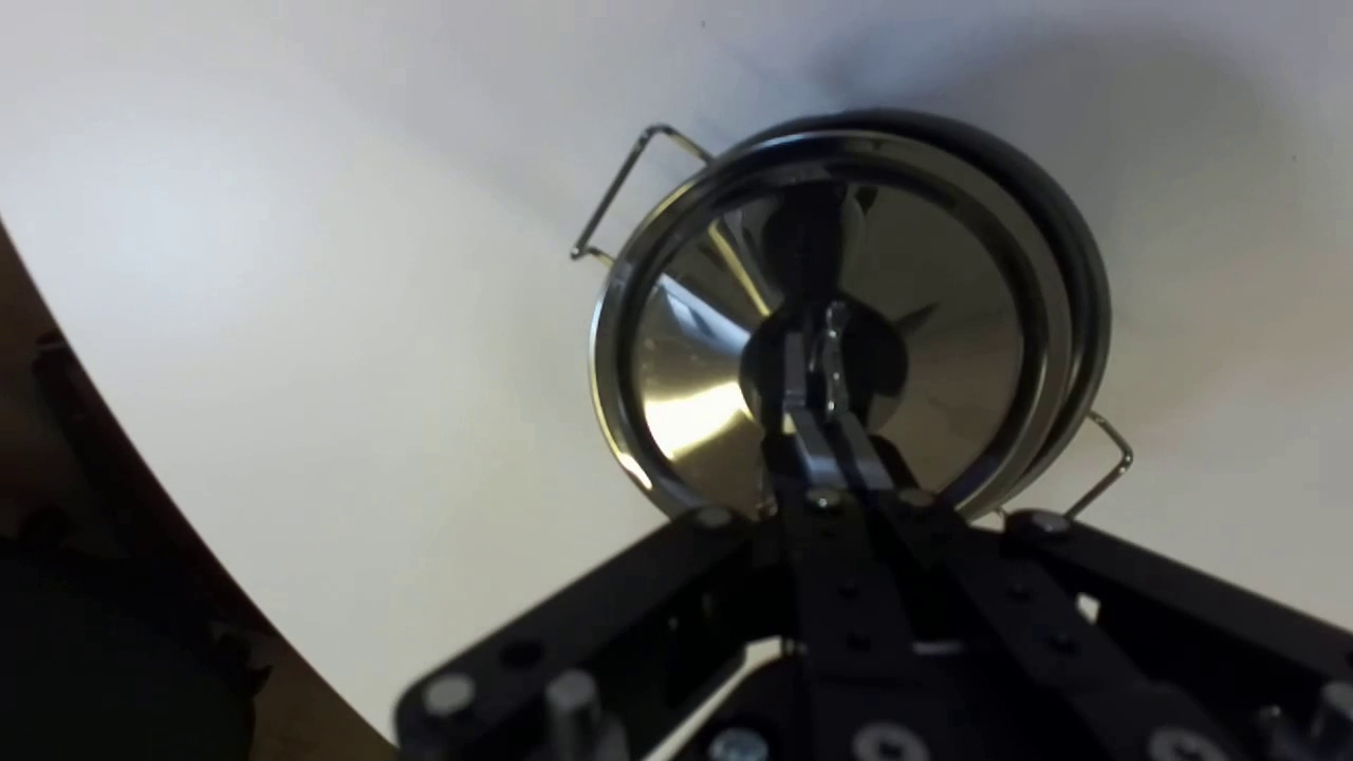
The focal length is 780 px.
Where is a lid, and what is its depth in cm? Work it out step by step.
Position in the image: (833, 215)
Edges: (594, 326), (1069, 309)
Size in the image = √((1069 - 594)² + (326 - 309)²) = 475 px
True size ≈ 10.6 cm
Depth = focal length · true size / size in the image = 780 · 10.6 / 475 = 17.4 cm
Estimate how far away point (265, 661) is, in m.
1.039
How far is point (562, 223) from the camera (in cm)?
20.3
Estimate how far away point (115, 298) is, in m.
0.229
